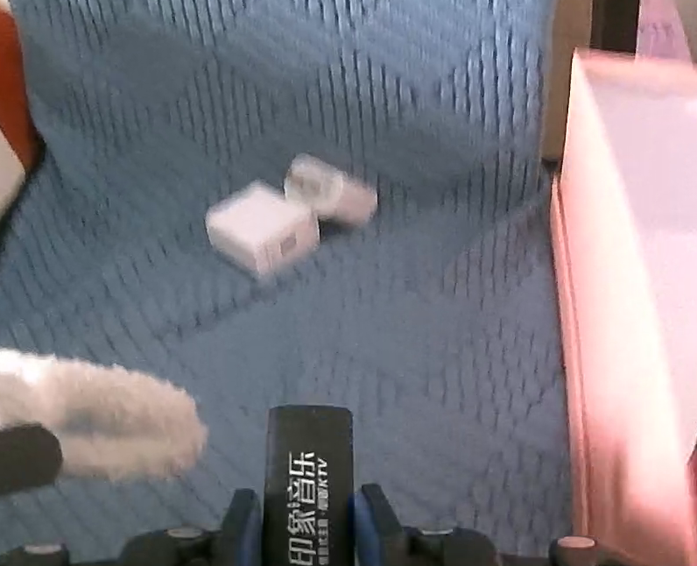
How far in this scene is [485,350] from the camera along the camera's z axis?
0.359 meters

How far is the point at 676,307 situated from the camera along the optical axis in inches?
13.07

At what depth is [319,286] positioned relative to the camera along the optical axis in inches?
15.58

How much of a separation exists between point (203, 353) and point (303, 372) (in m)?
0.062

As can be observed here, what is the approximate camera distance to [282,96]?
0.402 metres

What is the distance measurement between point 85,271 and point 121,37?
160mm

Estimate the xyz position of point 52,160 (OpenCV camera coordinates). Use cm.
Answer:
(-21.0, -9.3, 42.7)

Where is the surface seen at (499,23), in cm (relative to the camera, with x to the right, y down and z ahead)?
(8.9, -15.3, 35.1)

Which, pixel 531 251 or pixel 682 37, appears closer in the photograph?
pixel 531 251

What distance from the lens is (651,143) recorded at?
1.131ft

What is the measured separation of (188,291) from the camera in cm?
40.2

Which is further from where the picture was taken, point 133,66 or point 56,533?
point 133,66

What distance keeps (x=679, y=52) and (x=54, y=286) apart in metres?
1.108

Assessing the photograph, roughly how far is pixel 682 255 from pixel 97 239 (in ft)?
1.264

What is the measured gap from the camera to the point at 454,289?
0.387 metres

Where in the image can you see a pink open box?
[625,368]

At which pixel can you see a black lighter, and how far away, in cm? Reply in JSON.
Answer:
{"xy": [306, 526], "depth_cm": 11.6}

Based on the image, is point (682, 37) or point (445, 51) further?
point (682, 37)

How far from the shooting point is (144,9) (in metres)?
0.372
